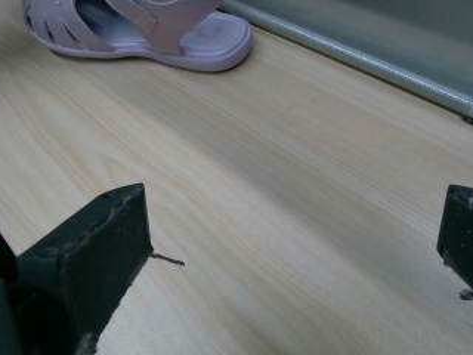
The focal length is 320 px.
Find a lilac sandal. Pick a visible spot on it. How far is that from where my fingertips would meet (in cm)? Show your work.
Where the fingertips would meet: at (290, 196), depth: about 11.2 cm
Lilac sandal: at (175, 33), depth: about 19.8 cm
Forward = object depth - fingertip depth = 19.8 - 11.2 = 8.6 cm
Right of the fingertips: about -6.5 cm
Down from the fingertips: about -9.5 cm
Total distance = sqrt(forward^2 + right^2 + down^2) = sqrt(8.6^2 + (-6.5)^2 + (-9.5)^2) = 14.4 cm
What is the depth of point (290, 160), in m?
0.178
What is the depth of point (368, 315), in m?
0.133
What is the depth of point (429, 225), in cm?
15.1
